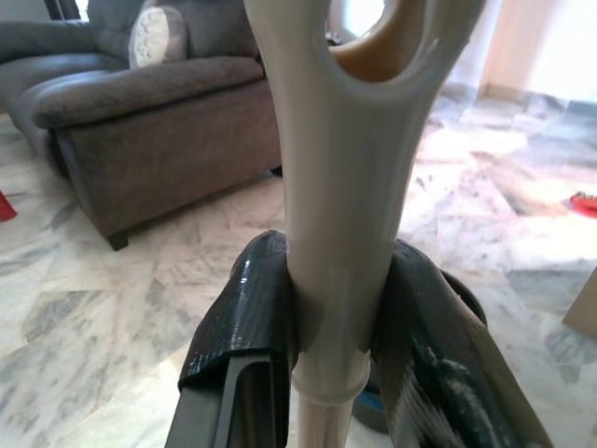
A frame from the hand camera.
Q: depth from camera for point [109, 81]
Round it. Write numbers in words.
A: Ninety-eight centimetres
Q: How far is point [314, 319] from point [193, 259]? Round it. Write numbers in words.
A: One hundred nineteen centimetres
Q: Depth estimate for point [313, 338], please. Round it. Write numbers in words.
A: Eight centimetres
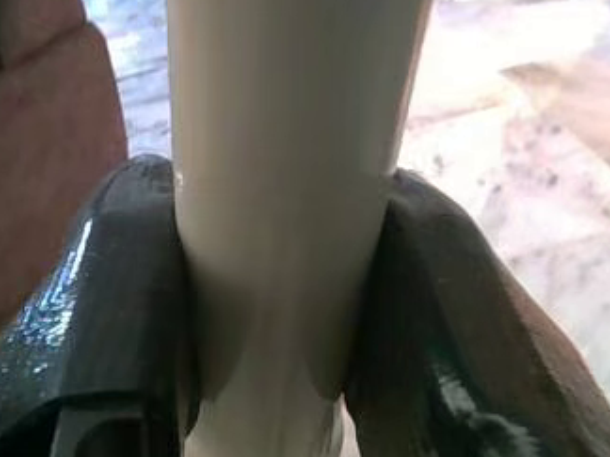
Q: depth from camera for point [300, 397]
Round it. Write numbers in words.
A: Nine centimetres
Q: How far is point [343, 217] from point [262, 354]? Round it. Write numbers in words.
A: Two centimetres
Q: Depth estimate for point [343, 217], please. Round it. Write numbers in words.
A: Seven centimetres
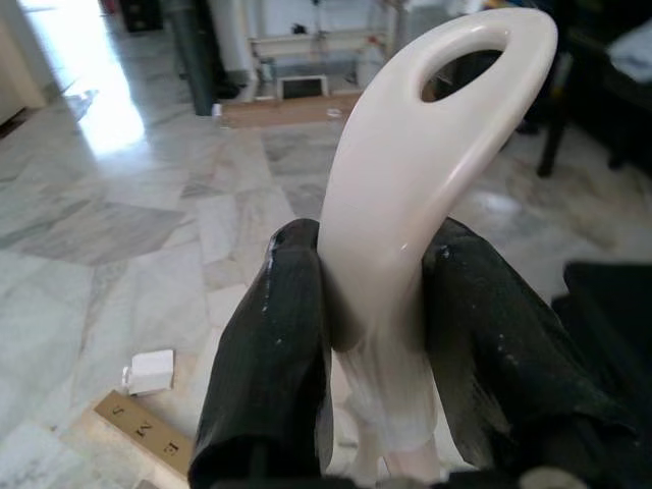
Q: depth from camera for point [615, 267]
Round it. Write numbers in words.
A: Eighty-one centimetres
Q: How far is point [615, 267] from point [33, 469]? Round it. Write numbers in words.
A: One hundred sixteen centimetres
Q: Depth estimate for point [70, 409], please. Round it. Write numbers in words.
A: Eighty-two centimetres
